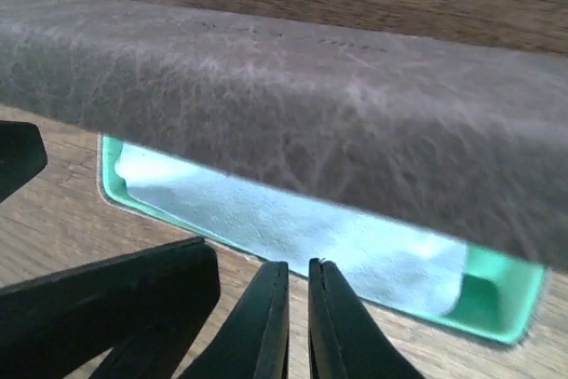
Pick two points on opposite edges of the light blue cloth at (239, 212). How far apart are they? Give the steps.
Real span ≈ 13.3 cm
Edges: (116, 171), (460, 286)
Span in the image = sqrt((460 - 116)^2 + (286 - 171)^2) = 363 px
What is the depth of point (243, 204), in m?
0.16
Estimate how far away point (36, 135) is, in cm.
13.6
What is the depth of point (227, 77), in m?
0.06
